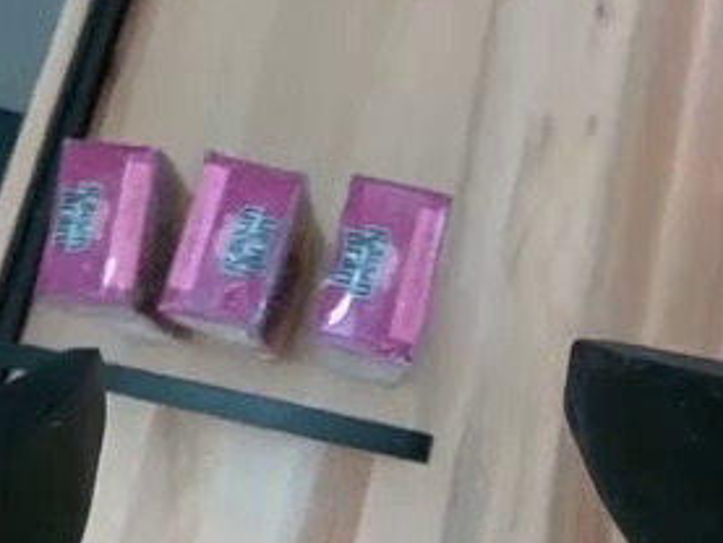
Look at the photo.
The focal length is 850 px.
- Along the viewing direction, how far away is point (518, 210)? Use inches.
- 20.5 inches.
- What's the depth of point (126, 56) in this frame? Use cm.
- 53.4 centimeters.
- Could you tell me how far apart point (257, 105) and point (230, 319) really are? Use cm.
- 19.3 centimeters.
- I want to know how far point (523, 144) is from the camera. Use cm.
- 52.8 centimeters.
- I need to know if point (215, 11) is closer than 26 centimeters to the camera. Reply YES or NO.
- NO.
